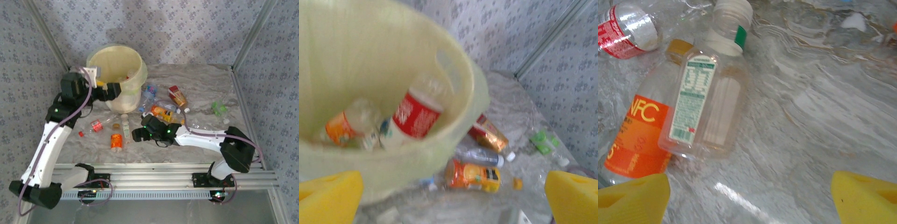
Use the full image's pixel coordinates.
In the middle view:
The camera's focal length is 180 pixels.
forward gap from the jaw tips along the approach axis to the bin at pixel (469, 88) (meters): 0.151
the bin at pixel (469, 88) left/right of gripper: right
